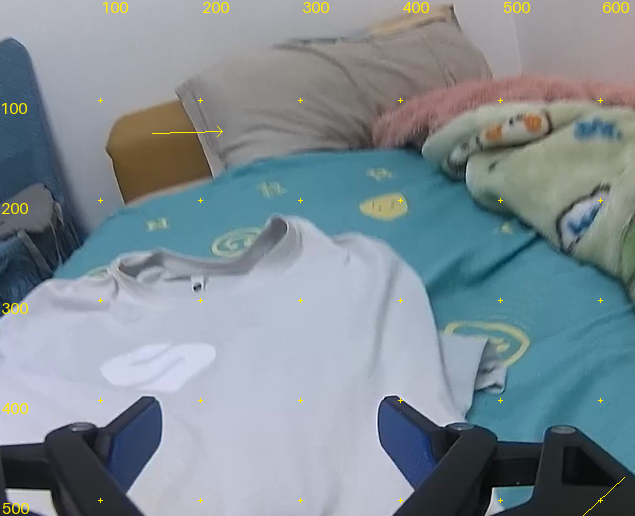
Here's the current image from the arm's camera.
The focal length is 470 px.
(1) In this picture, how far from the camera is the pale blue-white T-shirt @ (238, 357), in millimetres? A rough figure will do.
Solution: 341
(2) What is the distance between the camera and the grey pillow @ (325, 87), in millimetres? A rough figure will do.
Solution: 914
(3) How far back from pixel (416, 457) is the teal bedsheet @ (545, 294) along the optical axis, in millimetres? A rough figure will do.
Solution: 290
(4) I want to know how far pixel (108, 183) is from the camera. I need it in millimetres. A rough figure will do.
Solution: 1181
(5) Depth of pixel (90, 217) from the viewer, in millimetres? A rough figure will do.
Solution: 1220
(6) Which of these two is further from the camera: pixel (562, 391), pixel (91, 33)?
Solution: pixel (91, 33)
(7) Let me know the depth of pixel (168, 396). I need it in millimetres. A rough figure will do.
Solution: 309
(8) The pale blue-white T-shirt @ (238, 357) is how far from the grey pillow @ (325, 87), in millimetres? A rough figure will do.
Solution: 716
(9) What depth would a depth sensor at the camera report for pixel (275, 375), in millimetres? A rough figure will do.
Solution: 316
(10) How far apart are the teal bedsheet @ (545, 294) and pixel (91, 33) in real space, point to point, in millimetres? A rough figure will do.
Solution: 1180
